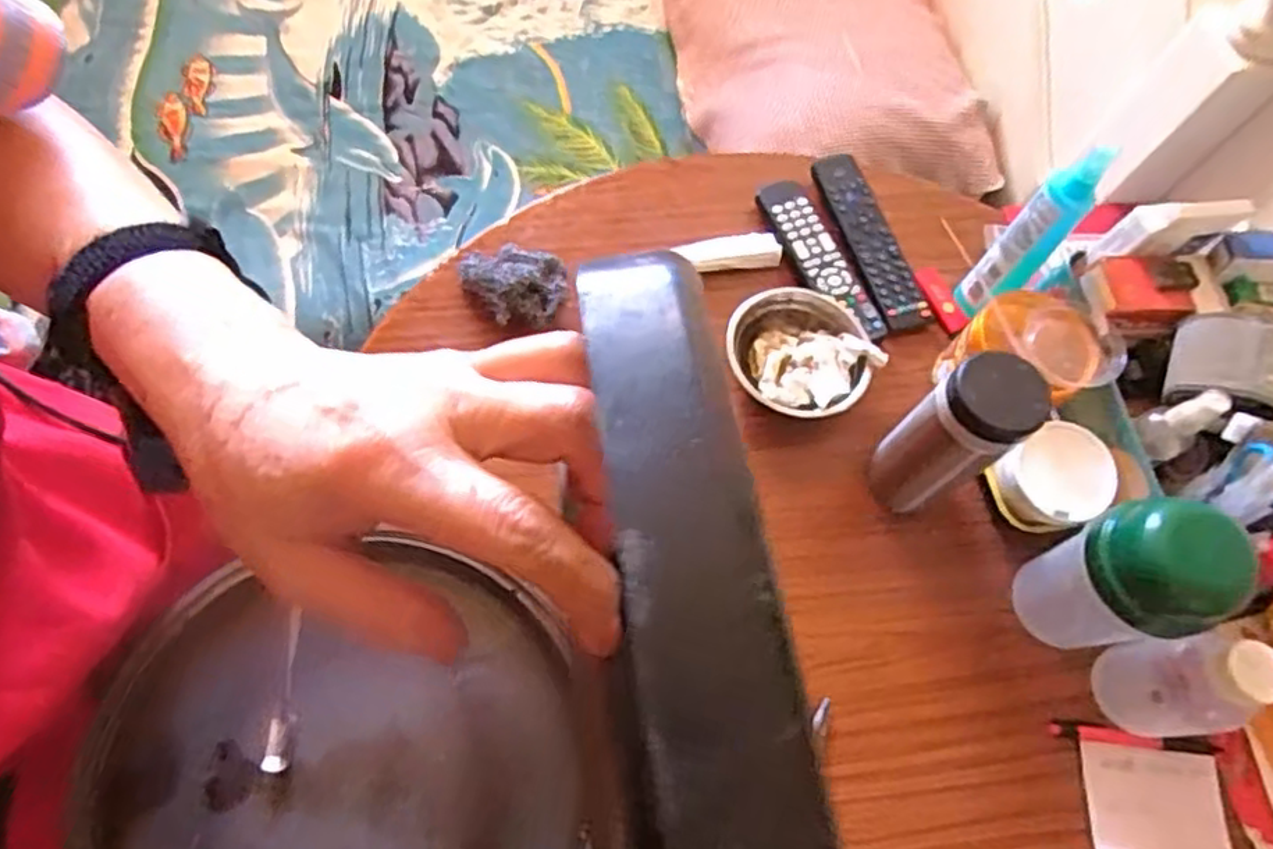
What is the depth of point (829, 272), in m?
0.787
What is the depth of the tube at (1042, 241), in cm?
70.4
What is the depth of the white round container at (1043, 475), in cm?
67.4
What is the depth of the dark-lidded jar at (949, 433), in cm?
63.8
